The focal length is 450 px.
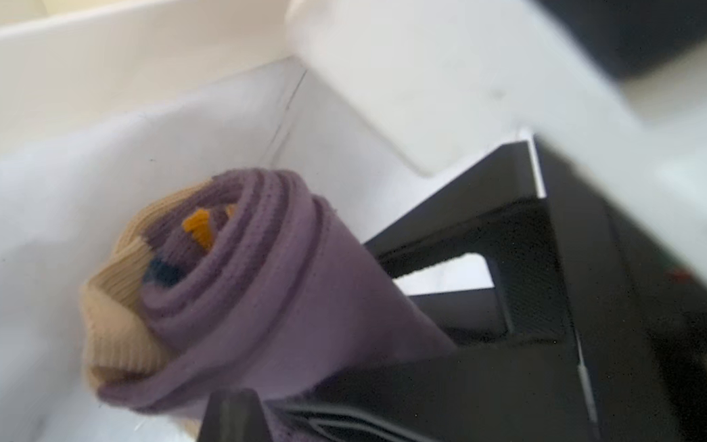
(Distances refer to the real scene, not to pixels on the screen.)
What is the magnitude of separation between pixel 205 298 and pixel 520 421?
0.199ft

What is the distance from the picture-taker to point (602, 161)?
0.178ft

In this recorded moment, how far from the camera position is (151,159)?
0.132m

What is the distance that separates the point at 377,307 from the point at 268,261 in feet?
0.097

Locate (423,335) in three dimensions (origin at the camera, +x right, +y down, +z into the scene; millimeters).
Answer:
(15, 25, 120)

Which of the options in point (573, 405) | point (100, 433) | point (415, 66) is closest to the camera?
point (415, 66)

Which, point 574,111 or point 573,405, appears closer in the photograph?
point 574,111

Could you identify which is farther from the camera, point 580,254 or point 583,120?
point 580,254

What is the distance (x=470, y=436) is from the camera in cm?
9.4

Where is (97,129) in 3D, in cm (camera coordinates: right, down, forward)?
(-7.6, -2.5, 12.1)

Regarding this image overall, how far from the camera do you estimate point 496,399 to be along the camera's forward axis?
95 millimetres

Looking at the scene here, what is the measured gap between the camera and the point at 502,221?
4.43 inches

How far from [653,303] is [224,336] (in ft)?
0.249

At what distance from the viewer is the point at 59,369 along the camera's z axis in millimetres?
109

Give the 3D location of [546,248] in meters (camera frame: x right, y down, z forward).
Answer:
(0.039, 0.005, 0.113)

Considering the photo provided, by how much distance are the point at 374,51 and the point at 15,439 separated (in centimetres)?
12.0

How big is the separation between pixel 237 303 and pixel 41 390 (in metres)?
0.060

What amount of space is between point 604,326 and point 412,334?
0.131ft

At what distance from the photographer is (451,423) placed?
97mm

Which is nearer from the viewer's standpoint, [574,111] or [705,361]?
[574,111]

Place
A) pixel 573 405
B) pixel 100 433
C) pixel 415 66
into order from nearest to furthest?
pixel 415 66
pixel 573 405
pixel 100 433

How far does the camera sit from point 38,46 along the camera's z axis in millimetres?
59

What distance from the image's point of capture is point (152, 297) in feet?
0.335
